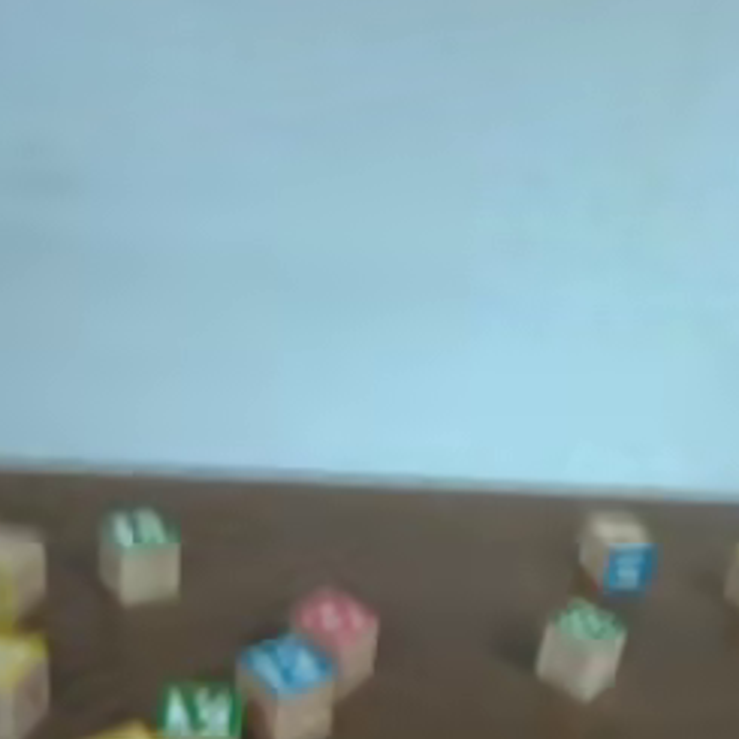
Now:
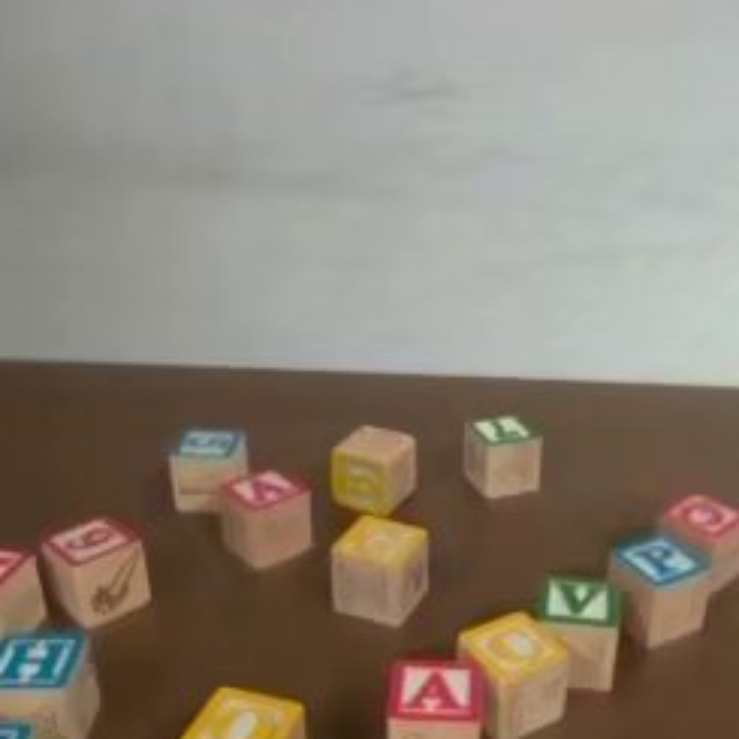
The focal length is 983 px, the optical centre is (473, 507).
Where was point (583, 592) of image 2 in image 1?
[205, 705]
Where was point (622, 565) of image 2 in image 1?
[249, 674]
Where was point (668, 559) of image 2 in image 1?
[295, 667]
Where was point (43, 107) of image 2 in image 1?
out of view
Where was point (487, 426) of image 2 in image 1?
[123, 527]
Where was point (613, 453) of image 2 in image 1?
[257, 551]
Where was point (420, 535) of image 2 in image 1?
[38, 650]
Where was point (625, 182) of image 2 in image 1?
[270, 287]
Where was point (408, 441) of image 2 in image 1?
[35, 548]
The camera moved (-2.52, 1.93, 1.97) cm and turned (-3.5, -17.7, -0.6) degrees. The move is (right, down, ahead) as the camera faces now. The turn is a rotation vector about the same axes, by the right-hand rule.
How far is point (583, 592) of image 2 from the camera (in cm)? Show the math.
Same point in image 1: (205, 705)
Lens distortion: small
With the camera's turn undone = (205, 705) rotated by (3.5, 17.7, 0.6) degrees = (515, 636)
Shift in x = 515 - 583 = -68 px
Pixels from centre = 515 - 473 = 42 px
Depth = (focal length × move right - pixels from centre × move ahead) / shift = (983 × (-2.52) - 42 × 1.97) / (-68) = (-2477.16 - 82.74) / (-68) = -2559.9 / (-68) = 37.6 cm
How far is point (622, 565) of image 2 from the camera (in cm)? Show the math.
Same point in image 1: (249, 674)
Lens distortion: small
With the camera's turn undone = (249, 674) rotated by (3.5, 17.7, 0.6) degrees = (556, 609)
Shift in x = 556 - 622 = -66 px
Pixels from centre = 556 - 473 = 83 px
Depth = (focal length × move right - pixels from centre × move ahead) / shift = (983 × (-2.52) - 83 × 1.97) / (-66) = (-2477.16 - 163.51) / (-66) = -2640.67 / (-66) = 40.0 cm
